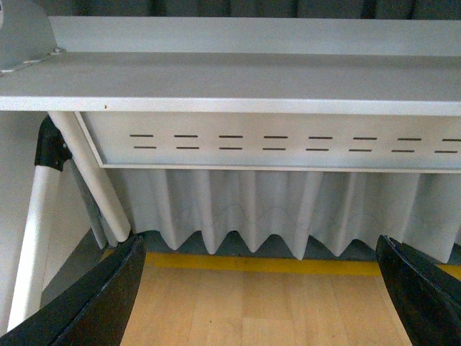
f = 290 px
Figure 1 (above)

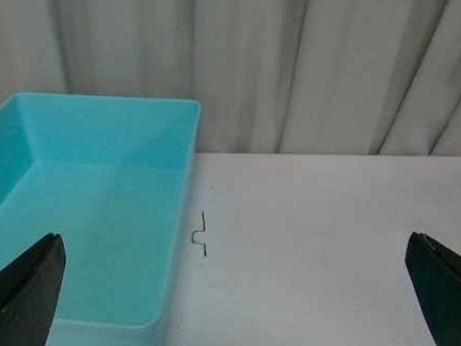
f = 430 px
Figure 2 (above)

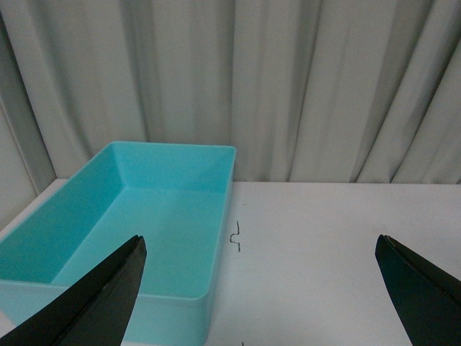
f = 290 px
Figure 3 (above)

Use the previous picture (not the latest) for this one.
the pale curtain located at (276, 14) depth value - 49 cm
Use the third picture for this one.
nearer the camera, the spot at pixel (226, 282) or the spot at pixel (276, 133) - the spot at pixel (226, 282)
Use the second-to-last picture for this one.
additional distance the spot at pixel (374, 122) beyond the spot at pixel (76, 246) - 15 cm
